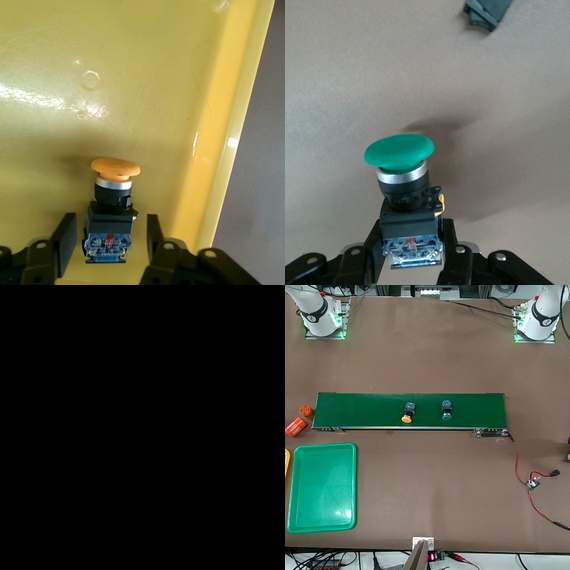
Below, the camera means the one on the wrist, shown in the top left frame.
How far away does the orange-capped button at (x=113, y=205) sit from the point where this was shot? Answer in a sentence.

From the lens, the orange-capped button at (x=113, y=205) is about 0.175 m away.

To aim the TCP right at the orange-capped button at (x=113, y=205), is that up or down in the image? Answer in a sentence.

In the camera picture, the vertical way to aim at the orange-capped button at (x=113, y=205) is up.

